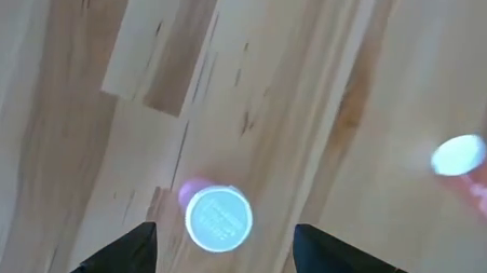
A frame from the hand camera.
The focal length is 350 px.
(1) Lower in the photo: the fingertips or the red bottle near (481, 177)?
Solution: the fingertips
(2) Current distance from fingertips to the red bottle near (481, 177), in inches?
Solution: 8.6 inches
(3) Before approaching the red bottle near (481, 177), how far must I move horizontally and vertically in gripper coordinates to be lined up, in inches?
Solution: 7.0 inches to the right, 0.9 inches down
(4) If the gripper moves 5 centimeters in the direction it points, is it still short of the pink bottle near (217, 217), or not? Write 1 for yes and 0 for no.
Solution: 0
